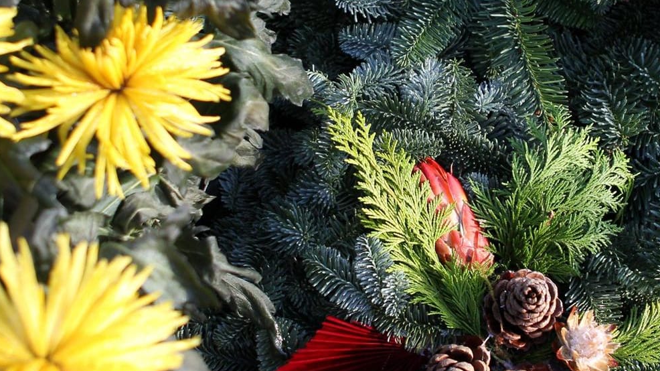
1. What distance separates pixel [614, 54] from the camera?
about 34.7 inches
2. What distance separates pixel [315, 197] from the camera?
about 33.1 inches
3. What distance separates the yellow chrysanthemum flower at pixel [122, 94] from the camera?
about 20.5 inches
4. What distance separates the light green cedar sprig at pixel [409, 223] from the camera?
about 28.7 inches
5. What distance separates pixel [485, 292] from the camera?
about 30.1 inches
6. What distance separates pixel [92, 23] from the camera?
about 20.9 inches
